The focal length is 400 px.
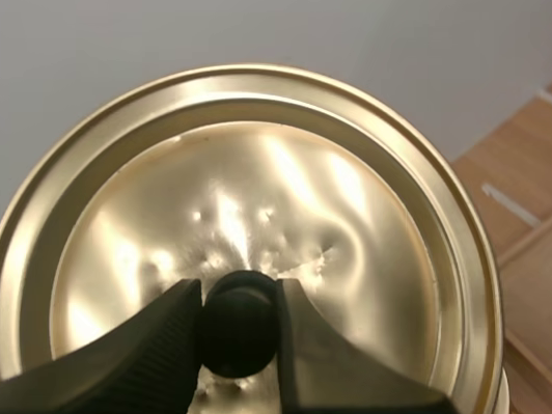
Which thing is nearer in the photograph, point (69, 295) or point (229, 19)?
point (69, 295)

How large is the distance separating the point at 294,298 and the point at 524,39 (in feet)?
1.690

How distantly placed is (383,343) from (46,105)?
0.263 meters

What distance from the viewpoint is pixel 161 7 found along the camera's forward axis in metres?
0.265

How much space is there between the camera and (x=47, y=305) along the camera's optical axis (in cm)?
14.1

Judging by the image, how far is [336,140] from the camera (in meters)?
0.142

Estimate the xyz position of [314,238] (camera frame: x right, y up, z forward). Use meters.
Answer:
(0.014, -0.011, 0.141)

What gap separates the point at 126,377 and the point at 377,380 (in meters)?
0.042

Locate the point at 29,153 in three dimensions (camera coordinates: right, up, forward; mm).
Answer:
(-176, 39, 288)

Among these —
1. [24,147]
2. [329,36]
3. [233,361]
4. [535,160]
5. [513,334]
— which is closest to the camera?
[233,361]

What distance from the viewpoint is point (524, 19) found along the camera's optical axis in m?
0.442

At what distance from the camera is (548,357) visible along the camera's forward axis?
1.344 ft

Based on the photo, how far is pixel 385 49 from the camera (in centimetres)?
37.5

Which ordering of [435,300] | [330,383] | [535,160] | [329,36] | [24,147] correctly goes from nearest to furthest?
1. [330,383]
2. [435,300]
3. [24,147]
4. [329,36]
5. [535,160]

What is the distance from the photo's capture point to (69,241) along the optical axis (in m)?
0.143

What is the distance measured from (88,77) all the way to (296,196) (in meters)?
0.206

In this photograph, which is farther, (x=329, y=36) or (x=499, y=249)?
(x=499, y=249)

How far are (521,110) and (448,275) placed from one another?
1.787 feet

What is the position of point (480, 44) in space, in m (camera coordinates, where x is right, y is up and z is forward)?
(0.227, 0.181, 0.434)

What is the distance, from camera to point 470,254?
0.425ft

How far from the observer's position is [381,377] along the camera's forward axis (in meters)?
0.063

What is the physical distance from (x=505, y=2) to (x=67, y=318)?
0.485 meters

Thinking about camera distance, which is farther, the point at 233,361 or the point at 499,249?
the point at 499,249
